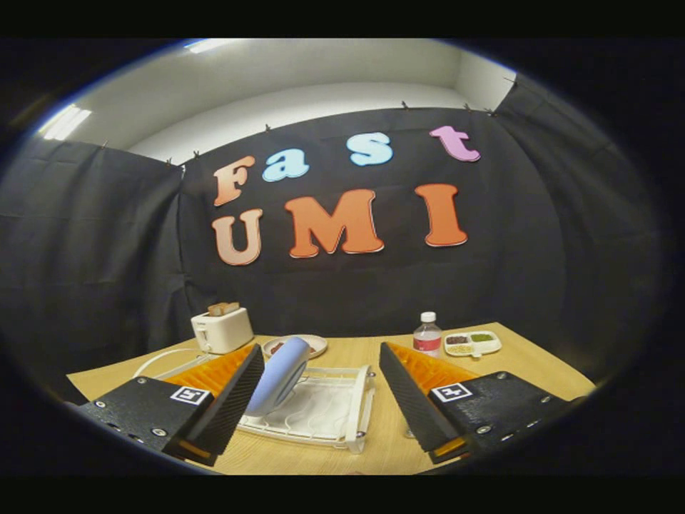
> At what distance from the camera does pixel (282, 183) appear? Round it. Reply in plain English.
From the lens, pixel (282, 183) is about 32 inches away.
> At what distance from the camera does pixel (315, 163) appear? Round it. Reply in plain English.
From the lens, pixel (315, 163) is about 31 inches away.
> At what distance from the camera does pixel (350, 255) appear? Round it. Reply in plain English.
From the lens, pixel (350, 255) is about 30 inches away.
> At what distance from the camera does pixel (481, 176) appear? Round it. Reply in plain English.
From the lens, pixel (481, 176) is about 27 inches away.
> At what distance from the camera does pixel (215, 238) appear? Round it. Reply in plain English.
From the lens, pixel (215, 238) is about 34 inches away.
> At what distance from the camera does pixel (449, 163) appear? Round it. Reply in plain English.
From the lens, pixel (449, 163) is about 28 inches away.
